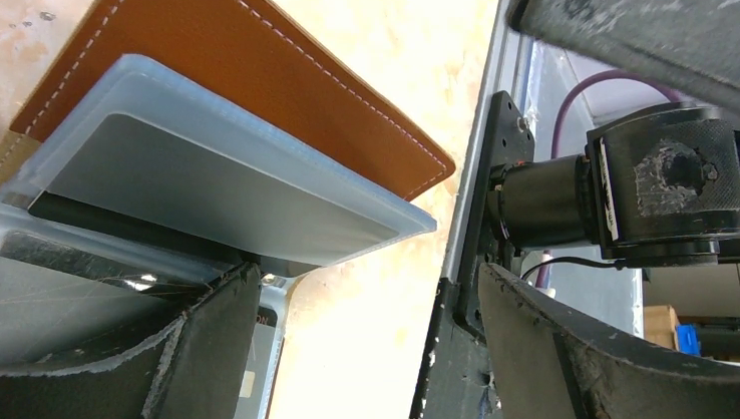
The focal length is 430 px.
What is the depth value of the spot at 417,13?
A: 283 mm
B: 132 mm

A: 283 mm

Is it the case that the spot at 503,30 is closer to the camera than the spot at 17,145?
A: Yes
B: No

B: No

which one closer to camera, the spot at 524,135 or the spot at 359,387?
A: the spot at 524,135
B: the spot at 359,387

B: the spot at 359,387

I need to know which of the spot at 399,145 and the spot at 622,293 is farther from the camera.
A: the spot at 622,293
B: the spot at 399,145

A: the spot at 622,293

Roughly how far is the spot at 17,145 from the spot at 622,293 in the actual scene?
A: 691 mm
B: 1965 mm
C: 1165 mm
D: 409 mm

A: 691 mm

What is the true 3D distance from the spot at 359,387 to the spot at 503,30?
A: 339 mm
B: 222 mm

A: 339 mm

